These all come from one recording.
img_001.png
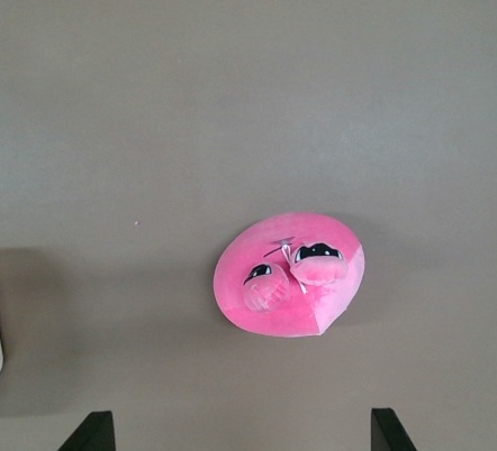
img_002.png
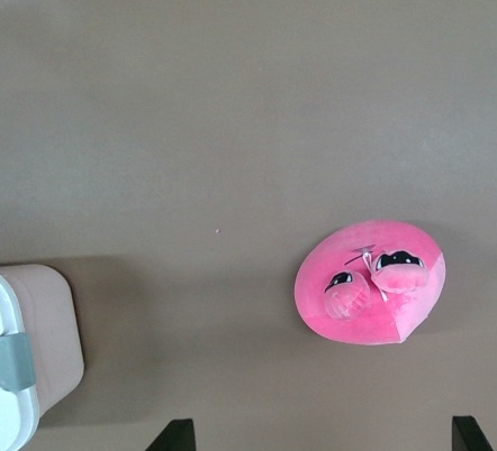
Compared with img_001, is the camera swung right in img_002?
no
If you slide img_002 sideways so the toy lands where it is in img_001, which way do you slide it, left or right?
left
